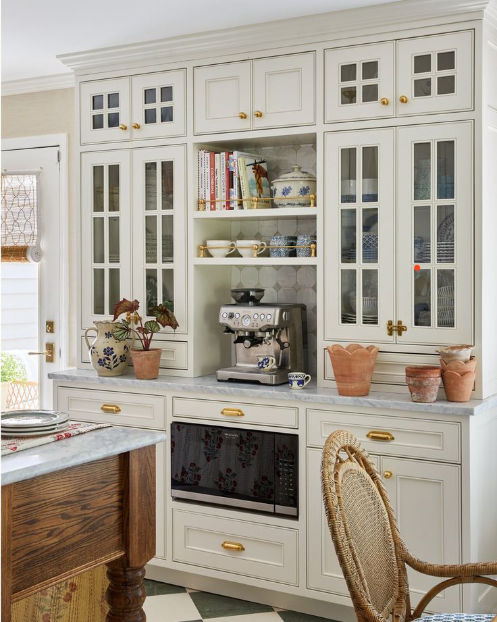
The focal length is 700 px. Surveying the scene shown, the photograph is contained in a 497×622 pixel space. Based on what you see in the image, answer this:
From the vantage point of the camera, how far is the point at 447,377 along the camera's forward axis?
9.43 feet

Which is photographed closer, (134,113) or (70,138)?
(134,113)

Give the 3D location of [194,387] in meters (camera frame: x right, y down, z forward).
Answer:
(-0.26, 0.37, 3.36)

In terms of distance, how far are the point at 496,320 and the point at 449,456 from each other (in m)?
0.69

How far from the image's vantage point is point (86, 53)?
3752mm

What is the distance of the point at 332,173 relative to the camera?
323 cm

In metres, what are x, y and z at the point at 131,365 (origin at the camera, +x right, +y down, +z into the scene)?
(-0.64, 0.30, 3.83)

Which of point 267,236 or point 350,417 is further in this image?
point 267,236

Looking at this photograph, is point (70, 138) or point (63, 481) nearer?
point (63, 481)

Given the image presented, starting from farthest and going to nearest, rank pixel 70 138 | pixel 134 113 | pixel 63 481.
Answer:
1. pixel 70 138
2. pixel 134 113
3. pixel 63 481

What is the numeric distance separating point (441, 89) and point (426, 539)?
188 cm

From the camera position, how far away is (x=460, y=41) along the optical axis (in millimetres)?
2932

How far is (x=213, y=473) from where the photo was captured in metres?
3.35

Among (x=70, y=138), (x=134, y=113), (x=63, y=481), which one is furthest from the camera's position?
(x=70, y=138)

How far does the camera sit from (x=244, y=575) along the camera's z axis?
3.28 m

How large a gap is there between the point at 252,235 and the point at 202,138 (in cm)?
62

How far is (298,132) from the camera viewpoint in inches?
130

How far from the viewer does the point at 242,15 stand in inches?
126

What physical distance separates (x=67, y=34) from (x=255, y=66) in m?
0.97

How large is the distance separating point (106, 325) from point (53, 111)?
1.65 metres

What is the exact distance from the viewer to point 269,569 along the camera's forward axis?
3.22 metres

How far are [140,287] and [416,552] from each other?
189 cm

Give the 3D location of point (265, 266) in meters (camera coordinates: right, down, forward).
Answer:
(0.09, -0.24, 3.84)
